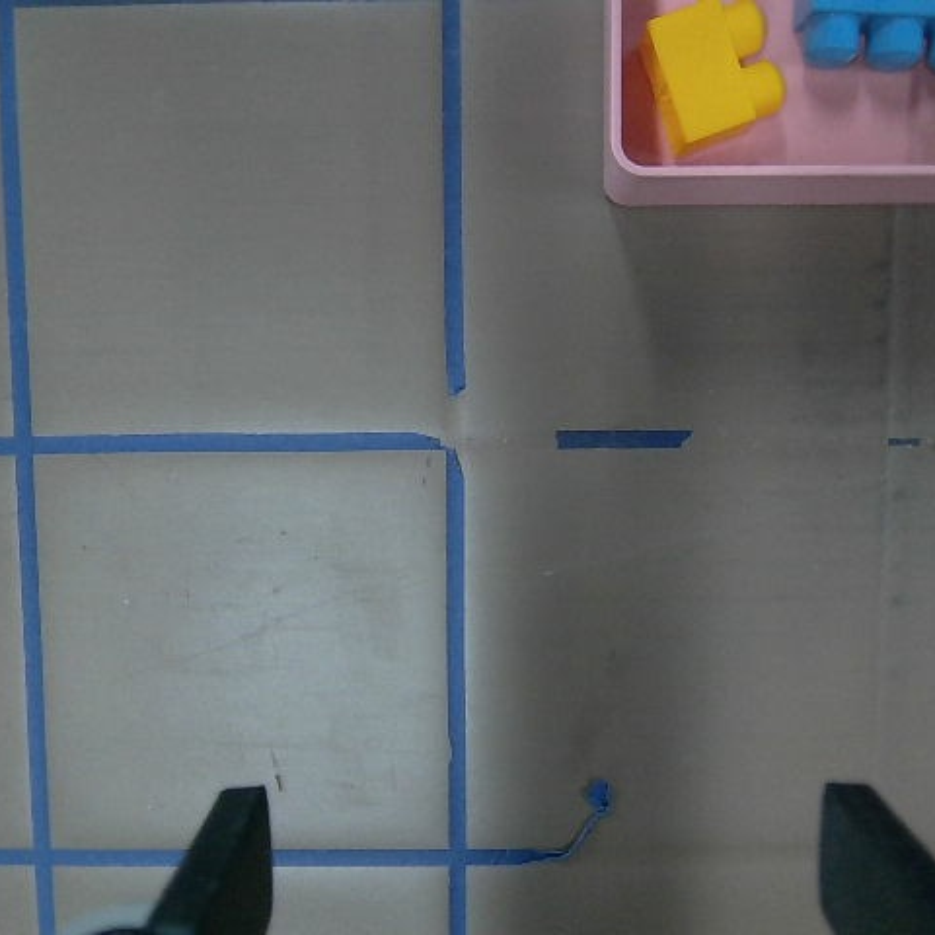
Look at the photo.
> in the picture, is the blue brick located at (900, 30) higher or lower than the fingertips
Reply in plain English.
The blue brick located at (900, 30) is higher in the picture.
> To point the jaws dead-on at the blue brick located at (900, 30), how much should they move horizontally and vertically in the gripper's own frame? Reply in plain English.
19.3 cm to the right and 24.2 cm up, then it's aligned.
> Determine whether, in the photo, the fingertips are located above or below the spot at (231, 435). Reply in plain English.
The fingertips appear below the spot at (231, 435) in the photo.
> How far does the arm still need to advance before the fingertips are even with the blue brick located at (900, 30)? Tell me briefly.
31.7 cm or so.
